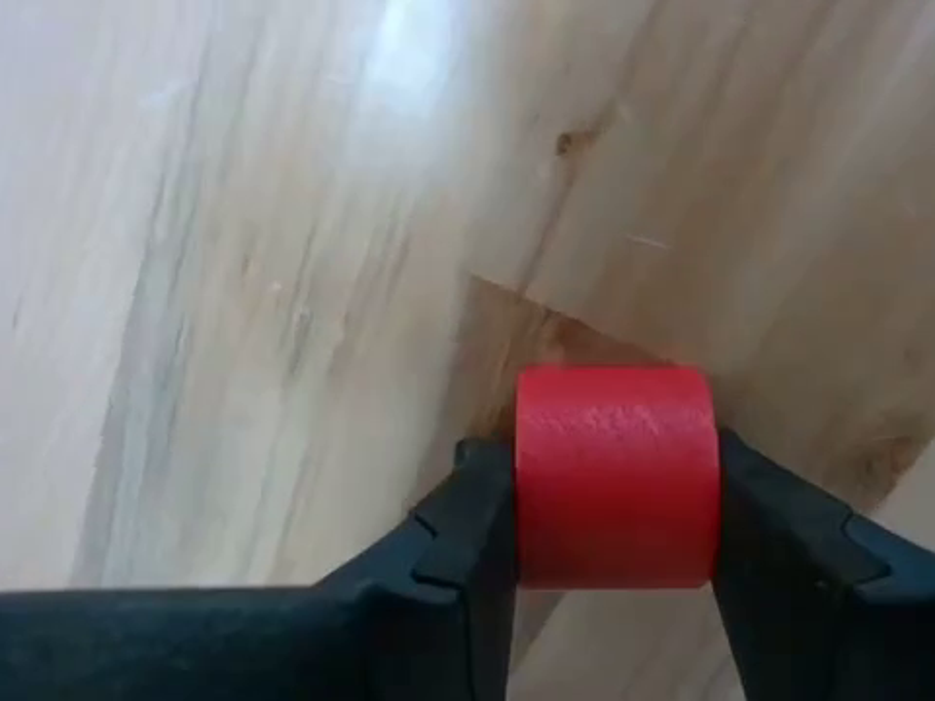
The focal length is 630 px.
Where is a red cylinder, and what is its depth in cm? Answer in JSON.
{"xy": [616, 478], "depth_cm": 8.5}
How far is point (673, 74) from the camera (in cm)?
8.5
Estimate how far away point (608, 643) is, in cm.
12.6
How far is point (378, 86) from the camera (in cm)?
8.5
